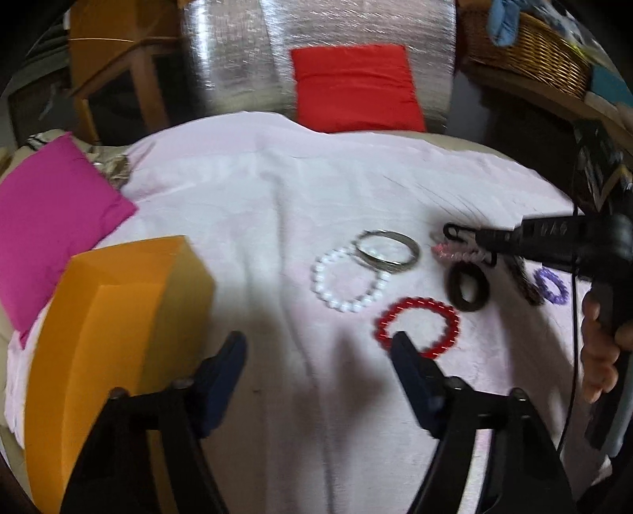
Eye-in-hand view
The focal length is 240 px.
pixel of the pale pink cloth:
277,206
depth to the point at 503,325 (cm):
16.0
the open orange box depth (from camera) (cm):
19.3
